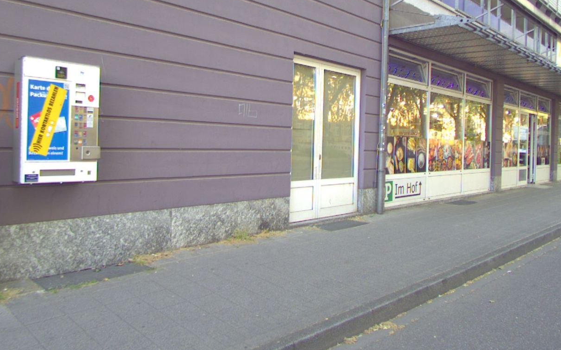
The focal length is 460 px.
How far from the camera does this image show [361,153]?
26.8 feet

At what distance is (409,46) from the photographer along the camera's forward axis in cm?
908

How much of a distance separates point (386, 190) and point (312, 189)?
7.00 ft

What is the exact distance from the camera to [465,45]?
969cm

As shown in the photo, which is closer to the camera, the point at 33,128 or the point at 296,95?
the point at 33,128

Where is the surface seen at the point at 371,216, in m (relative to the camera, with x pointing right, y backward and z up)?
(1.49, -7.89, -0.66)

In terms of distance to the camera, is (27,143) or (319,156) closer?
(27,143)

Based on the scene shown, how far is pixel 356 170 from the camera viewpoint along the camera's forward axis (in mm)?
8096

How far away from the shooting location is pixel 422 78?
9.78 meters

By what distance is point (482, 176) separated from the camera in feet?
41.3

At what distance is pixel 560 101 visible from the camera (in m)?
17.8

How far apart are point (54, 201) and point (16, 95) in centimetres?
97

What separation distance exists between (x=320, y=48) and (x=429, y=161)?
447 centimetres

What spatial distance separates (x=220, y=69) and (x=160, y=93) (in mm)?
918

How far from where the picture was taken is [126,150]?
462 cm

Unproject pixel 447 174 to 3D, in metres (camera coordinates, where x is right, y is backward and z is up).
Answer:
(3.78, -10.89, 0.04)

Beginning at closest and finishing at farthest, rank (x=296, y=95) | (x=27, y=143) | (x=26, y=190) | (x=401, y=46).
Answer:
1. (x=27, y=143)
2. (x=26, y=190)
3. (x=296, y=95)
4. (x=401, y=46)

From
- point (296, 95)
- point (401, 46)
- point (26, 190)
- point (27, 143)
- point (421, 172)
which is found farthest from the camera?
point (421, 172)

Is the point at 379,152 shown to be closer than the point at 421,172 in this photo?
Yes

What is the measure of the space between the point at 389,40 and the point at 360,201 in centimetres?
283

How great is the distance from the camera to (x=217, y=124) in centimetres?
550

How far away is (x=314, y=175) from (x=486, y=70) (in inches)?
287

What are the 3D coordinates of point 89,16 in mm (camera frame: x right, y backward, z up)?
(-1845, -4201, 1469)
